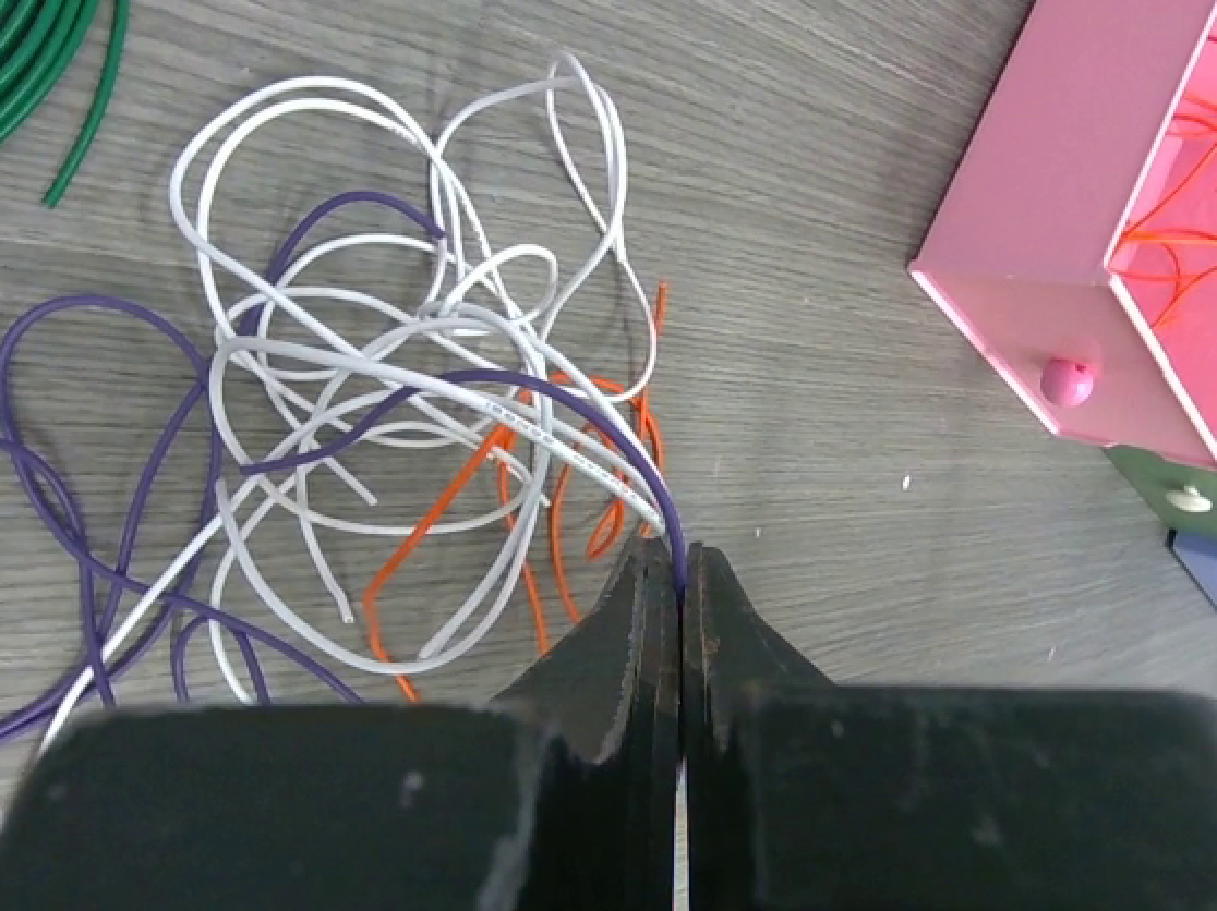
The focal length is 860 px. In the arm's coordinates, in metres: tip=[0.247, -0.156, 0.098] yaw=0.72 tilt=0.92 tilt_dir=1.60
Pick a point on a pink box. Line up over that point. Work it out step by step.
Pink box: at (1141, 25)
Where the gripper would land: (467, 473)
Error right in the image ≈ 0.221 m
Error up in the image ≈ 0.129 m
Image right, in the arm's axes = (cos(yaw), sin(yaw)) = (cos(0.72), sin(0.72)) = (0.752, 0.659)
Image up, in the arm's axes = (-sin(yaw), cos(yaw)) = (-0.659, 0.752)
Move = error right × image right + error up × image up = 0.221 × (0.752, 0.659) + 0.129 × (-0.659, 0.752) = (0.081, 0.243) m
Target = tip + move = (0.247, -0.156) + (0.081, 0.243) = (0.328, 0.087) m
Length of the move = √(0.081² + 0.243²) = 0.256 m
Lined up to begin with (within 0.02 m)? 0.256 ≥ 0.02, so no
